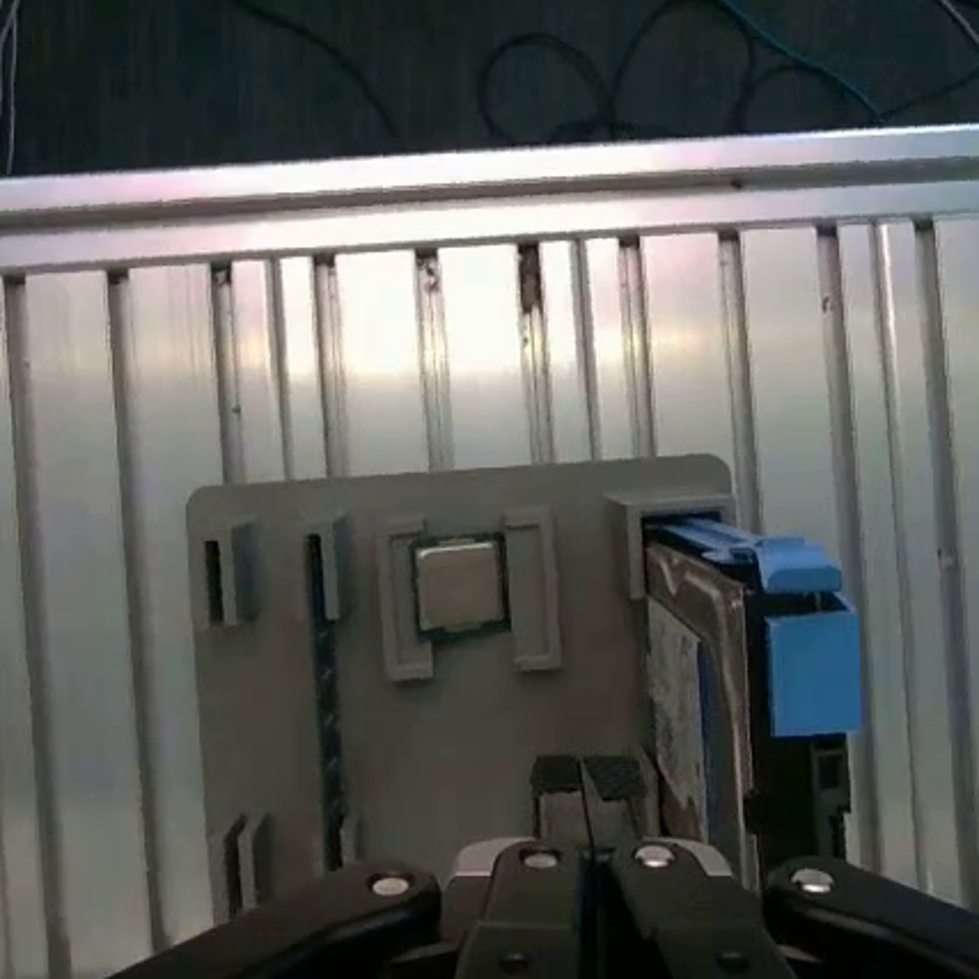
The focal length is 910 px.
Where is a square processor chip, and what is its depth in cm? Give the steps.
Position in the image: (461, 585)
Endpoints: (456, 539), (462, 630)
Apparent size = sqrt((462 - 456)^2 + (630 - 539)^2) = 91 px
Real size ≈ 3.4 cm
Depth = focal length * real size / apparent size = 910 * 3.4 / 91 = 34.0 cm
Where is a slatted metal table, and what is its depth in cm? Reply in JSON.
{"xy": [26, 567], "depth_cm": 34.9}
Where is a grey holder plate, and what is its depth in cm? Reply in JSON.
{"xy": [461, 753], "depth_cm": 34.4}
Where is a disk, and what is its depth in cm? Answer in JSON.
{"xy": [695, 672], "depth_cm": 24.7}
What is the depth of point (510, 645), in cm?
34.4
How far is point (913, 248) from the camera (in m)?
0.364
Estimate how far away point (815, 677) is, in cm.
19.7
